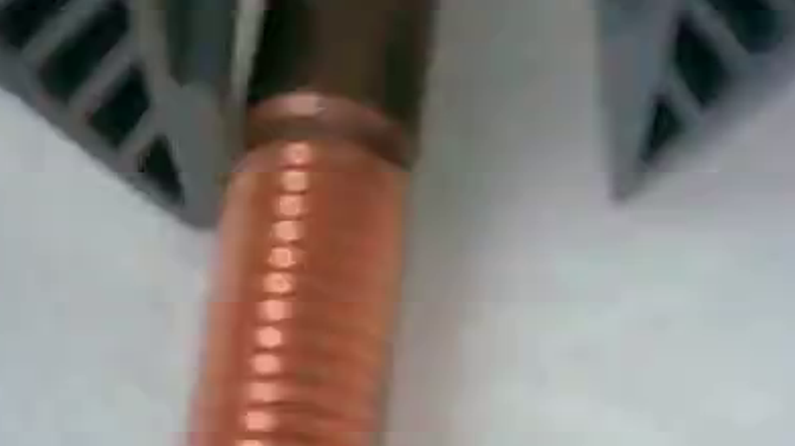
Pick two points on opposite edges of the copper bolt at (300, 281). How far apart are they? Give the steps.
True span ≈ 2.0 cm
Opposite edges: (217, 271), (396, 294)
Span in pixels = √((396 − 217)² + (294 − 271)²) = 180 px
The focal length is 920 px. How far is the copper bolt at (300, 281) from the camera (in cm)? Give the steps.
Distance = focal length × true span ÷ span in pixels = 920 × 2.0 ÷ 180 = 10.2 cm
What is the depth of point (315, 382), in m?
0.097
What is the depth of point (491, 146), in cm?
11.3
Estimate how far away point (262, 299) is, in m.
0.099
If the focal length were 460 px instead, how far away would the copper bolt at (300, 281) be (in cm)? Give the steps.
Distance = focal length × true span ÷ span in pixels = 460 × 2.0 ÷ 180 = 5.1 cm
